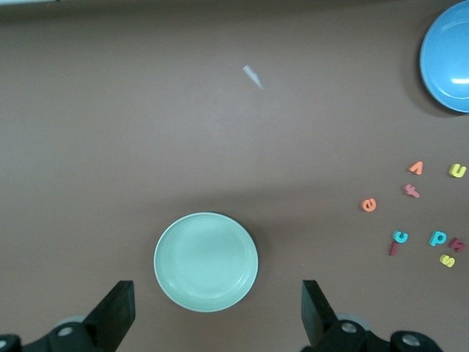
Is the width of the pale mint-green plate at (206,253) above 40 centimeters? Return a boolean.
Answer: false
